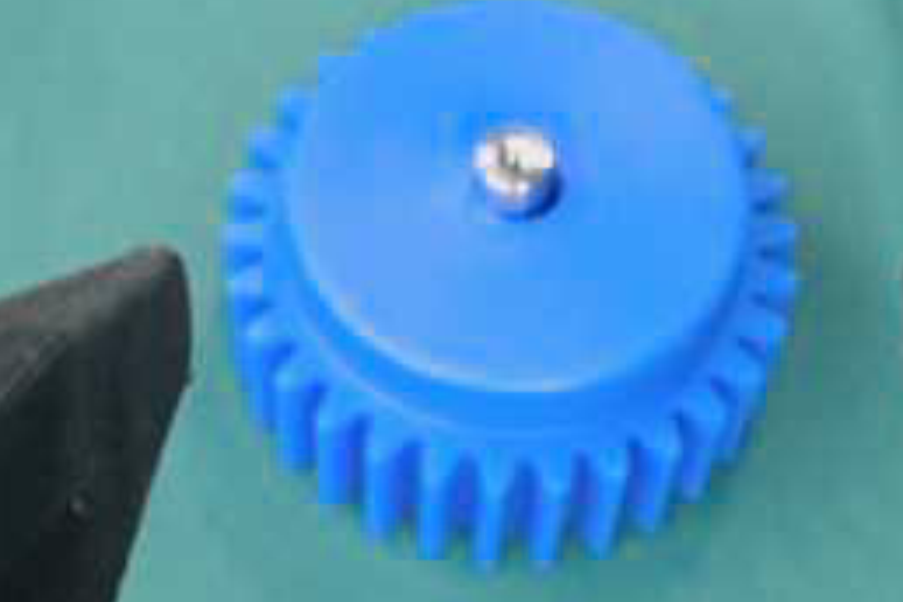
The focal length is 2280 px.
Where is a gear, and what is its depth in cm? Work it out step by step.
Pixel: (519, 285)
Opposite edges: (229, 281), (796, 281)
Span in the image = 796 − 229 = 567 px
Actual span ≈ 9.0 cm
Depth = focal length × actual span / span in the image = 2280 × 9.0 / 567 = 36.2 cm
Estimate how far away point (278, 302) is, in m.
0.355
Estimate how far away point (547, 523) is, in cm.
35.3
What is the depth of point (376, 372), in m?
0.341
